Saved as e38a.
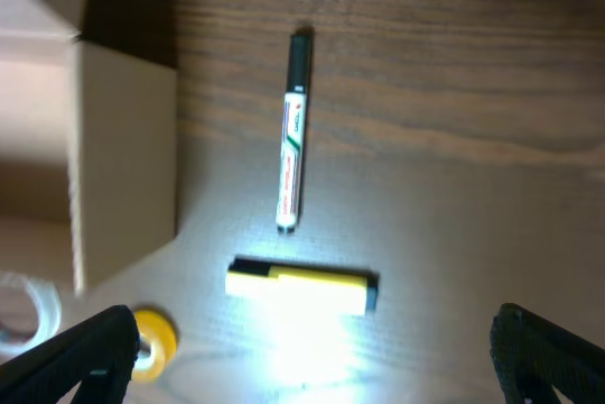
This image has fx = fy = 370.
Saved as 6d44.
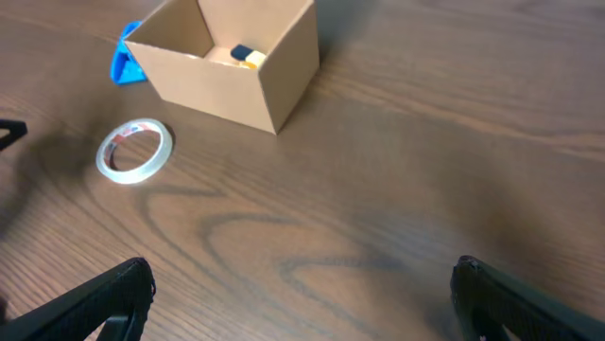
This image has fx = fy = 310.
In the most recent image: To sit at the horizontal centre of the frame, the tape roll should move right.
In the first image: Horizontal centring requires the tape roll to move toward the right.
